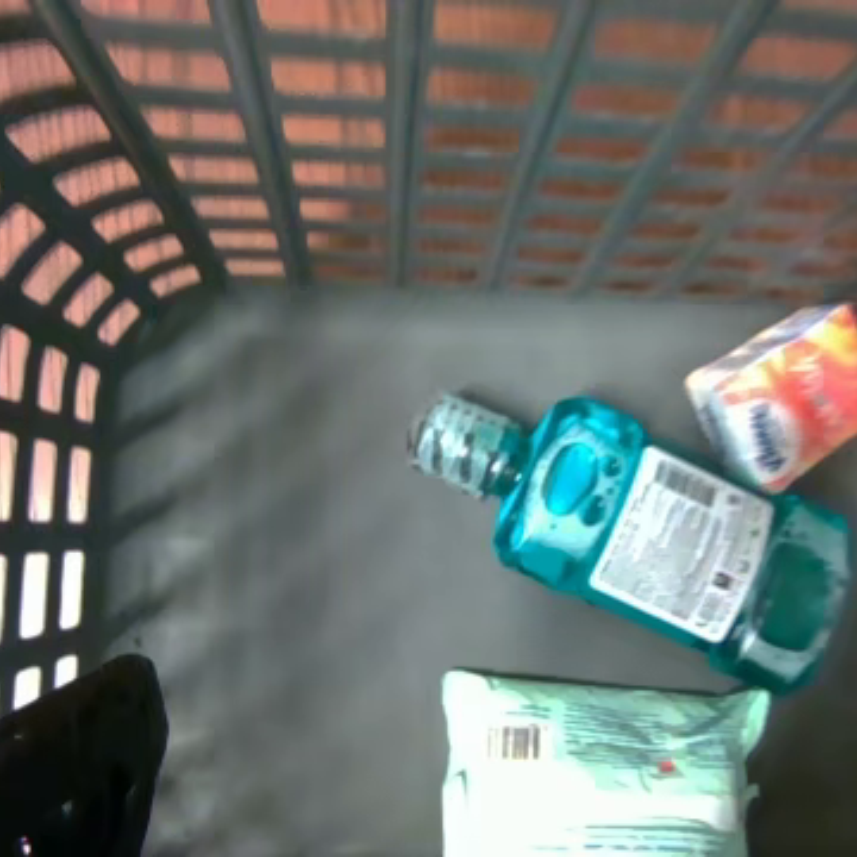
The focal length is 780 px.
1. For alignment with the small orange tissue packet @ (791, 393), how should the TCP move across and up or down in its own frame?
In the gripper's frame, pointing the fingers straight at the small orange tissue packet @ (791, 393) calls for a shift of 10.7 cm to the right and 5.1 cm down.
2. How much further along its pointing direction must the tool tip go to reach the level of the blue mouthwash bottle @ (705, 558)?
The blue mouthwash bottle @ (705, 558) is 16.8 cm ahead.
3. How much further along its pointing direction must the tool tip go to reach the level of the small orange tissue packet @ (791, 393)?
The small orange tissue packet @ (791, 393) is 21.3 cm ahead.
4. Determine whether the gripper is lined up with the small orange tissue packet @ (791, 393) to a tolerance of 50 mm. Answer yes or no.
No
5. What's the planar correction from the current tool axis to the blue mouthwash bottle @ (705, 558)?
The in-plane displacement from the gripper axis to the blue mouthwash bottle @ (705, 558) amounts to 6.8 cm to the right and 9.8 cm down.
